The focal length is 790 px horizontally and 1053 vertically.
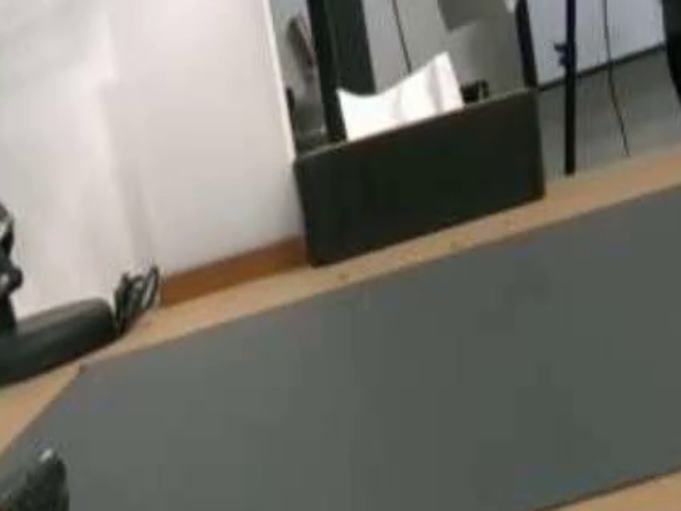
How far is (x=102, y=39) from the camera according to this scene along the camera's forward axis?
0.83m

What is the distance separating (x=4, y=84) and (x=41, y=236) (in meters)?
0.12

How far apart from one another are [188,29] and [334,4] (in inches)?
8.77

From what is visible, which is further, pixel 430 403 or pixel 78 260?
pixel 78 260

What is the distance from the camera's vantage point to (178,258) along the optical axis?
82.9cm

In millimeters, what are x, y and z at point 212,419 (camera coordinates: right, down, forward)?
(-63, 61, 385)

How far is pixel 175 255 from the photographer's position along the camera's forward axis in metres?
0.83

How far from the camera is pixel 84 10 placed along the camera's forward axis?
0.82m

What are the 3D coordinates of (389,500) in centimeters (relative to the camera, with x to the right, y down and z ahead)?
(1.6, 5.9, 25.0)

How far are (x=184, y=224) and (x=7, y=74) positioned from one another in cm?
21.5

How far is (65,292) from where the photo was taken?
0.84 m

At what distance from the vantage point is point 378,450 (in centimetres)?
29.2

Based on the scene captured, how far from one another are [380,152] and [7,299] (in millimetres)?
351

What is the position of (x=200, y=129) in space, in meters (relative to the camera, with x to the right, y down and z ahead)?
(-0.144, -0.096, 0.827)

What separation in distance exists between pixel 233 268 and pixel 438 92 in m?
0.25

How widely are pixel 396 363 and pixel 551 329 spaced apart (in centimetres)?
7.5

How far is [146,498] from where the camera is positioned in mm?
307

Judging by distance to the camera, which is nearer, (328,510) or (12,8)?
(328,510)

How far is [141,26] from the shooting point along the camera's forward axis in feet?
2.68

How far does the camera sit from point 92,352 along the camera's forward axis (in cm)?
66.7
